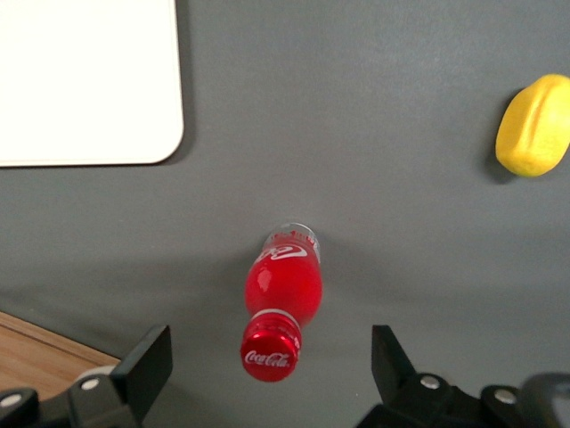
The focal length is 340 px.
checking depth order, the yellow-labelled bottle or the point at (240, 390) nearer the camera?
There isn't a yellow-labelled bottle in this view.
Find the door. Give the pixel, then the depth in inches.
I don't see any door in this image.
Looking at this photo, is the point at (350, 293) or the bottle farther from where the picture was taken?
the point at (350, 293)
